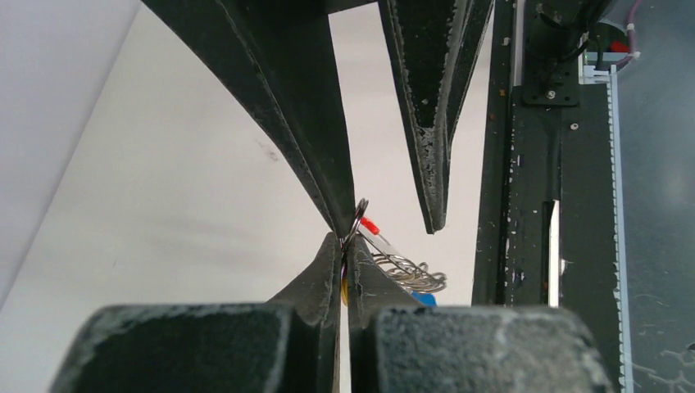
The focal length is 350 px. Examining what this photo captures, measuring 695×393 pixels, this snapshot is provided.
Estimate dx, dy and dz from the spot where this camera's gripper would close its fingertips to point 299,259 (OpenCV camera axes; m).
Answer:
(-0.067, 0.066, 0.334)

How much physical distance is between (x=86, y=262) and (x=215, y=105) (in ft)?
1.069

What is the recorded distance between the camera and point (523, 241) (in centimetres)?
42.9

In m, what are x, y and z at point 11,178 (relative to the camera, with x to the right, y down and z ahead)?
(-0.535, -0.030, 0.554)

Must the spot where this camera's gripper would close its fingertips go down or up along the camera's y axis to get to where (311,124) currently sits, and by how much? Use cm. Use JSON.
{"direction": "up", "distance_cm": 3.8}

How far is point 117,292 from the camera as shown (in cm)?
52.4

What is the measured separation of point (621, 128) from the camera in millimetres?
447

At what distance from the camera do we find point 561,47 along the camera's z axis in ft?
1.535

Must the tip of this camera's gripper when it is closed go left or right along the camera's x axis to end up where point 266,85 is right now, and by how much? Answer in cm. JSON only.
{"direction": "left", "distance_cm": 1.8}

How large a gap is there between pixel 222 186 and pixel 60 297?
30.5cm

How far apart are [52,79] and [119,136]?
0.134m

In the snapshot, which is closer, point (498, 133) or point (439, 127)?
point (439, 127)

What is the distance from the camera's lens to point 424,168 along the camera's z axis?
0.302ft

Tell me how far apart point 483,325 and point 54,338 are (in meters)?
0.693

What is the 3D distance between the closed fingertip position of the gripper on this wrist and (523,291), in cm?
34.6

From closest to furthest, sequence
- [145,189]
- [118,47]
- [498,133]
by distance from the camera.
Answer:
1. [498,133]
2. [145,189]
3. [118,47]

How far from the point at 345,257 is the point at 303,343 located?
2.85 inches

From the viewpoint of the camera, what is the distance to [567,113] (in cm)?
46.7

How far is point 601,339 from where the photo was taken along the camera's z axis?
1.242ft

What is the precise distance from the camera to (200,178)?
1.837ft

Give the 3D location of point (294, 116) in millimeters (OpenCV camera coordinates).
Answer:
(-14, -21, 91)

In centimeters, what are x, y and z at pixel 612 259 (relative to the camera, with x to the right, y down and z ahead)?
(30.3, 7.1, 40.1)

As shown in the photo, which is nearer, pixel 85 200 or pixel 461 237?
pixel 461 237

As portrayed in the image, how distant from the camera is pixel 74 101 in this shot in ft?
2.083

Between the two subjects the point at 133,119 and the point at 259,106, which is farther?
the point at 133,119

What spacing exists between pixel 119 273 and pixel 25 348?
0.568 feet

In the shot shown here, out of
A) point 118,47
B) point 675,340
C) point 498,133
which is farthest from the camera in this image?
point 118,47
